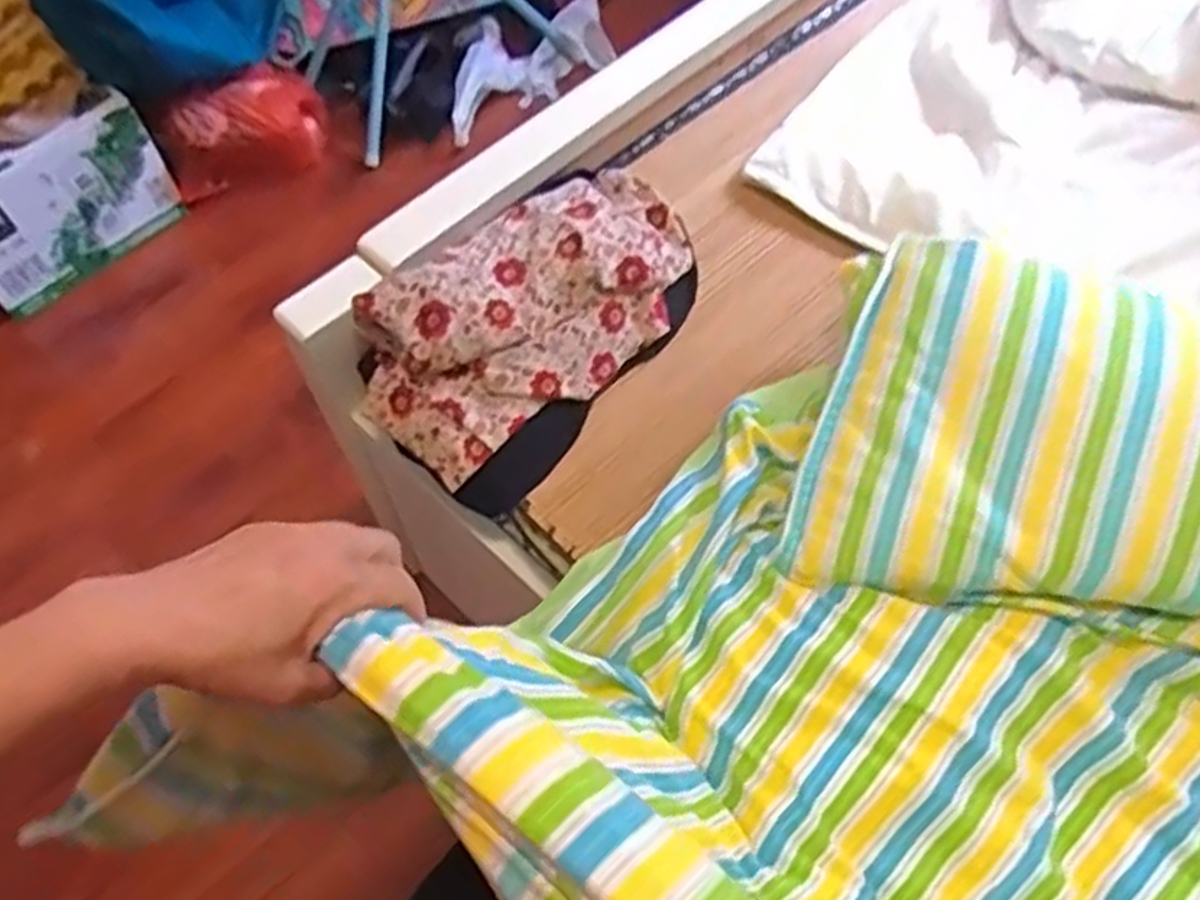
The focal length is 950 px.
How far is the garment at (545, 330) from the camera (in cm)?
84.5
